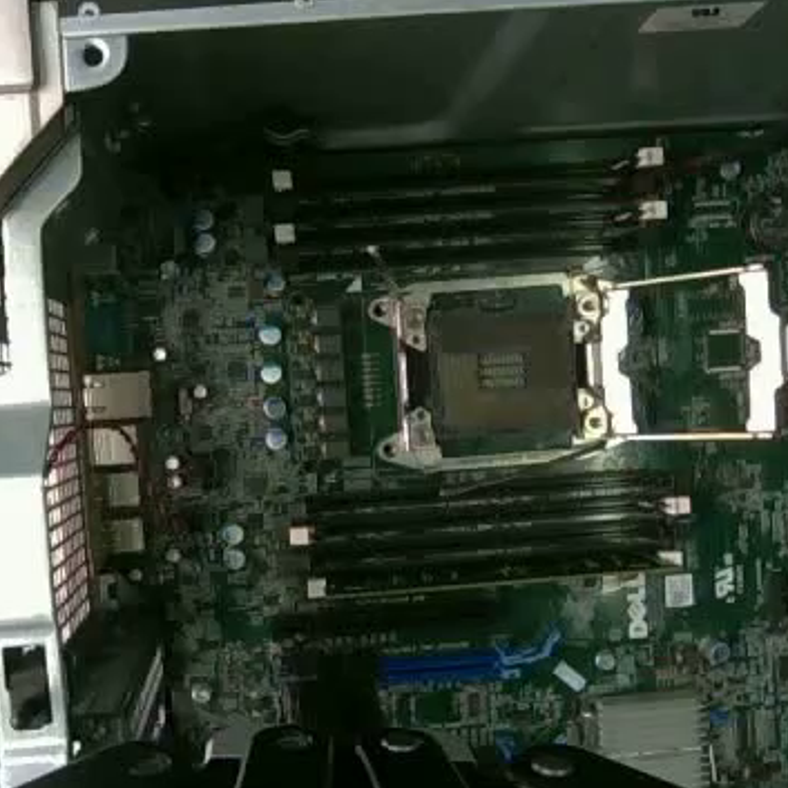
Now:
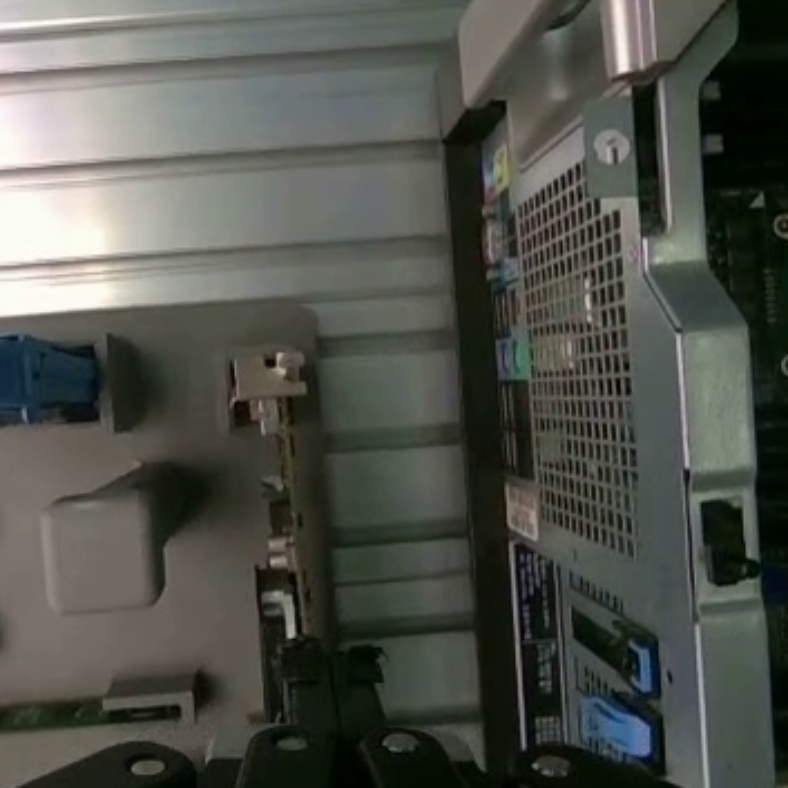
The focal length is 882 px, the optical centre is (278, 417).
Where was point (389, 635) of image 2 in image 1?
hidden
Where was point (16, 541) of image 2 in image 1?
out of view
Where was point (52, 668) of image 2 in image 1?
out of view
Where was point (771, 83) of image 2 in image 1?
[365, 168]
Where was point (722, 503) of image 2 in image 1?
[22, 649]
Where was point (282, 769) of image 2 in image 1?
on the gripper
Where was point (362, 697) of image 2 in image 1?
on the gripper
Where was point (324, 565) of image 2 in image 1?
out of view
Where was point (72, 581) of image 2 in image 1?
out of view
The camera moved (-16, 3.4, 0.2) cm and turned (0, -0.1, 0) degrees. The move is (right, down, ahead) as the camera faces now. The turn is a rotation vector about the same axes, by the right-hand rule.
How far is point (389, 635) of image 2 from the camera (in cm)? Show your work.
Same point in image 1: hidden, so can't triangulate
Depth by eye: about 37.0 cm
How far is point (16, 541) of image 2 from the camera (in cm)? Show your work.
Same point in image 1: out of view, so can't triangulate
Depth by eye: about 35.8 cm
